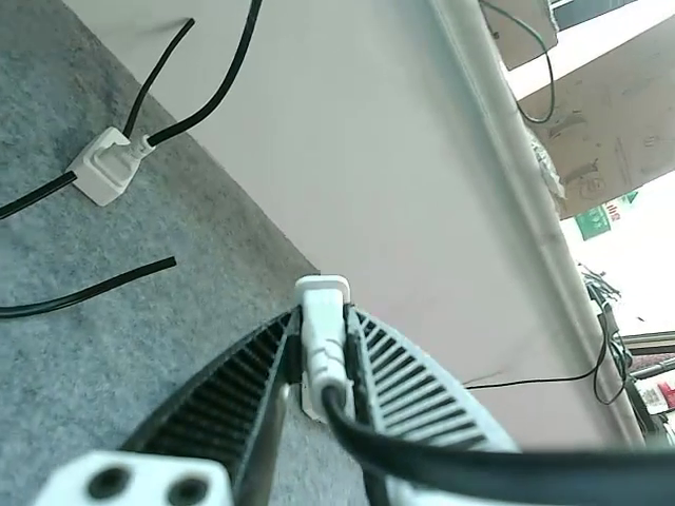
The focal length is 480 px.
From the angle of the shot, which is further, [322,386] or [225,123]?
[225,123]

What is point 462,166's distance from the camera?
513mm

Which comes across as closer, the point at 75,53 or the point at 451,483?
the point at 451,483

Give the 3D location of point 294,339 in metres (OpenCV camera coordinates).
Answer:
(-0.011, 0.021, 0.118)

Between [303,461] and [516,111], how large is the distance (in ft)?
1.25

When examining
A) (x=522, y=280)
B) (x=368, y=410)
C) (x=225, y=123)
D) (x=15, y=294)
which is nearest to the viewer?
(x=368, y=410)

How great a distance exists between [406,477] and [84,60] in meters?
0.41

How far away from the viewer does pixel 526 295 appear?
0.63 meters

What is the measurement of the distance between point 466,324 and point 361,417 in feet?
1.91

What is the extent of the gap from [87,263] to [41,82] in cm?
13.7

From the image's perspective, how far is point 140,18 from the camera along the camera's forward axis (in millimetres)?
388

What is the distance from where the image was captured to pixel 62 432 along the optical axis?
209 mm

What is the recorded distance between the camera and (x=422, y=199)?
0.53 metres

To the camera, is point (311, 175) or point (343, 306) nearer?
point (343, 306)

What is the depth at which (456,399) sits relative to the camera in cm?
9.2

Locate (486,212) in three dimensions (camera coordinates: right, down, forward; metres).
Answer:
(0.172, -0.048, 0.551)

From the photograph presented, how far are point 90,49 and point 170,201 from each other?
0.14m

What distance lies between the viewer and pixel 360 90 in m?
0.45

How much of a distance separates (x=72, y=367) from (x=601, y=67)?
543mm

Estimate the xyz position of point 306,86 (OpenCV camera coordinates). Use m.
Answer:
(-0.030, -0.154, 0.440)

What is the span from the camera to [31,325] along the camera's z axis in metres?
0.22

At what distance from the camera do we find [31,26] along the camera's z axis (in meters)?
0.33

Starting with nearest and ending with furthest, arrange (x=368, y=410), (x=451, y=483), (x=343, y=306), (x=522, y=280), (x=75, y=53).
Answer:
(x=451, y=483), (x=368, y=410), (x=343, y=306), (x=75, y=53), (x=522, y=280)
